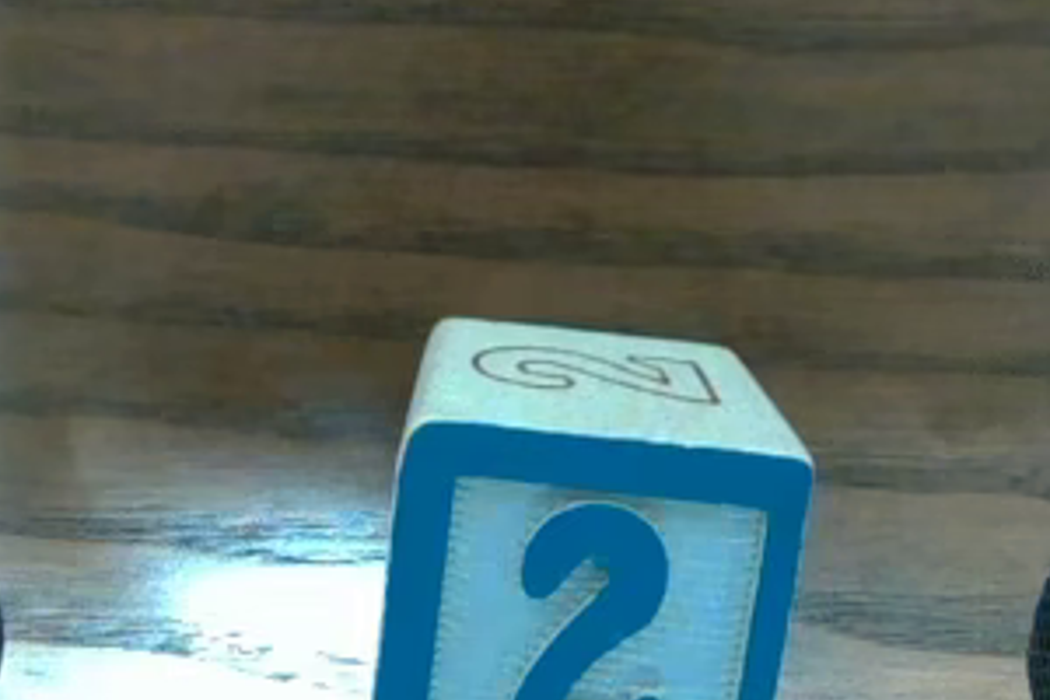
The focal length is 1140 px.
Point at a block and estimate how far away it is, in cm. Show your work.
Location: (603, 467)
Endpoints: (395, 548), (791, 594)
Size in pixels = √((791 - 395)² + (594 - 548)²) = 399 px
Actual size ≈ 2.9 cm
Depth = focal length × actual size / size in pixels = 1140 × 2.9 / 399 = 8.3 cm
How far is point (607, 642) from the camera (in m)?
0.081
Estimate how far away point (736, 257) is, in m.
0.110
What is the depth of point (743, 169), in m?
0.109
